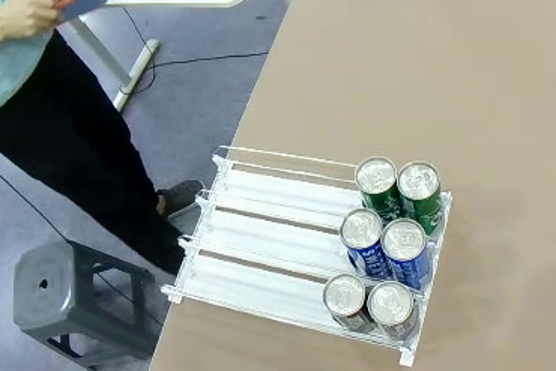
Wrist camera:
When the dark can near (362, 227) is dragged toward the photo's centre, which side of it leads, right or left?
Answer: Left
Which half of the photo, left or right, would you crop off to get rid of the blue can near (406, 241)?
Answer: Right
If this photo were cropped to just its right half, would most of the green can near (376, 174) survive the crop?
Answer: Yes
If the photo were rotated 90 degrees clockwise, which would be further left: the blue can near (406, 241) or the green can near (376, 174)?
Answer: The blue can
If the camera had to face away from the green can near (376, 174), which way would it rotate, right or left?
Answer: Left
